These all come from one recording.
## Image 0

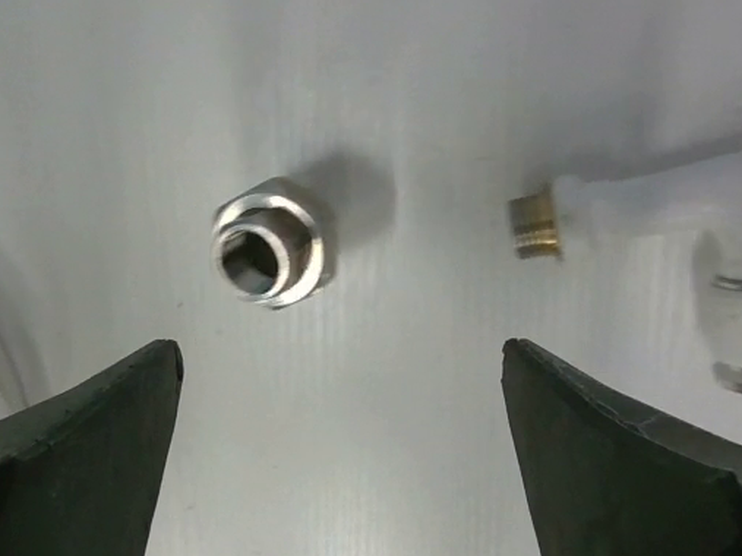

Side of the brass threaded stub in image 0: right.
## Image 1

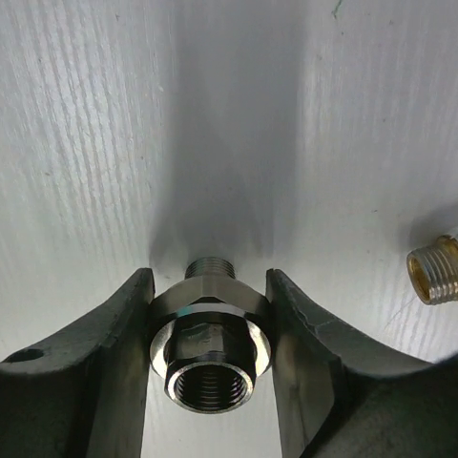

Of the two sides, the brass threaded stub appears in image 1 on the right.
